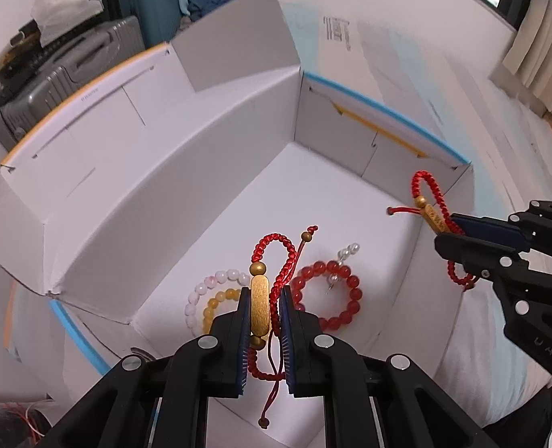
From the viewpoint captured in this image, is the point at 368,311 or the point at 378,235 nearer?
the point at 368,311

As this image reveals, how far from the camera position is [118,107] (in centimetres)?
29.3

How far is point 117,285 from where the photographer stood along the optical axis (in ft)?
0.572

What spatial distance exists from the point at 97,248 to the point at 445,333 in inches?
9.64

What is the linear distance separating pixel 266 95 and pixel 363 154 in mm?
146

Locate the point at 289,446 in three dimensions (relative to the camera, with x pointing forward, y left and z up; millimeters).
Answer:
(164, -17, -212)

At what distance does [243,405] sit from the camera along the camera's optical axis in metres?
0.183

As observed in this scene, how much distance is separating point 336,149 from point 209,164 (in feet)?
0.602

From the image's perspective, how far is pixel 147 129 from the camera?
1.093 feet

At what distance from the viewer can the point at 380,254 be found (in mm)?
273

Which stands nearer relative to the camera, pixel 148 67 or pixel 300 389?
pixel 300 389

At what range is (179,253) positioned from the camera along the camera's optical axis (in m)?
0.243

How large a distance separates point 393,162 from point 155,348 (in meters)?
0.343

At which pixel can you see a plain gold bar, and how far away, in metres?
[259,305], 0.109 metres

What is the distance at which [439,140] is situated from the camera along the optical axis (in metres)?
0.219

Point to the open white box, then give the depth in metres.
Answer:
(170, 198), 0.191 metres

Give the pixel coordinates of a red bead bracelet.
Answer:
(330, 295)

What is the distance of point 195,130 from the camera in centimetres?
18.0

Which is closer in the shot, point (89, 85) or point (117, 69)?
point (89, 85)

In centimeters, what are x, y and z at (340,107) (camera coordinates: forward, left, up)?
(26.7, -7.8, 14.0)
